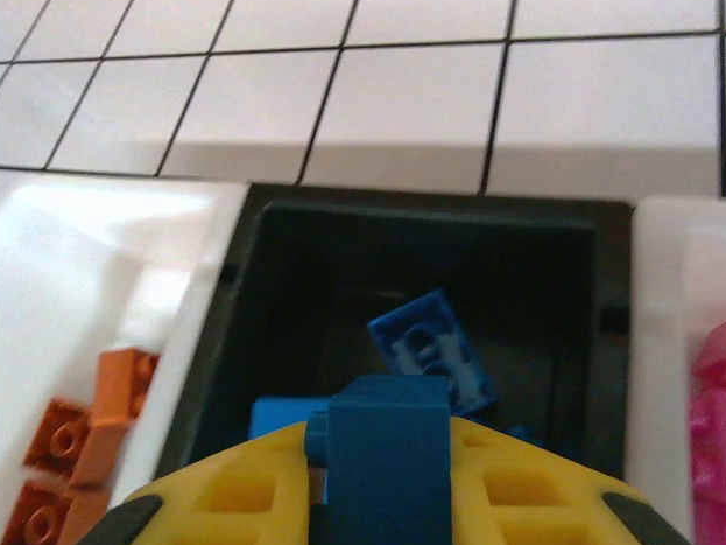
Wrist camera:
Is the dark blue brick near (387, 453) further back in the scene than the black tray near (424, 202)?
No.
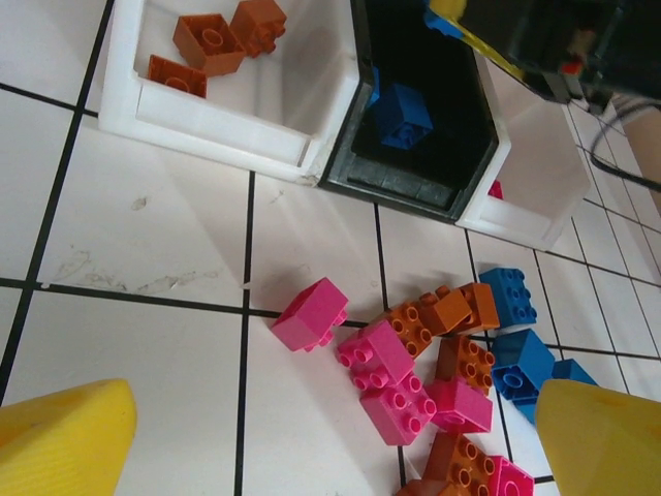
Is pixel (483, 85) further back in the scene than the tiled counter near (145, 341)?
Yes.
